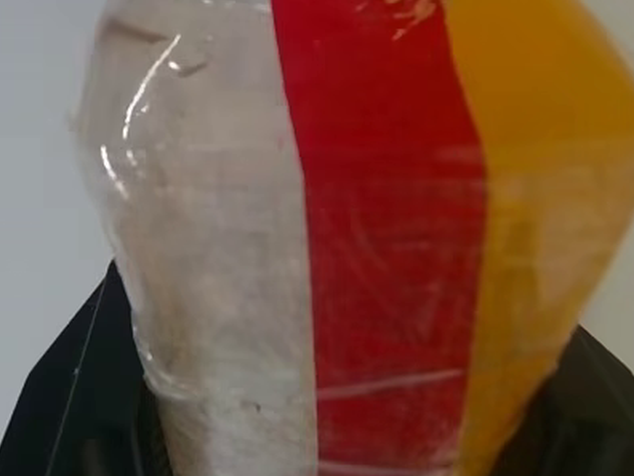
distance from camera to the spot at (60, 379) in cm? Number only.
6.5
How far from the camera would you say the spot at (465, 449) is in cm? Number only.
7.1
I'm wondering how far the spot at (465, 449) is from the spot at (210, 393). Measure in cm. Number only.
2.8
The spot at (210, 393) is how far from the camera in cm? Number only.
6.6
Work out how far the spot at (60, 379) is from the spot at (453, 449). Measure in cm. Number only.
4.2
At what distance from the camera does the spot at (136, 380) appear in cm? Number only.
6.4
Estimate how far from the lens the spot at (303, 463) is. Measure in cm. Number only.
7.1
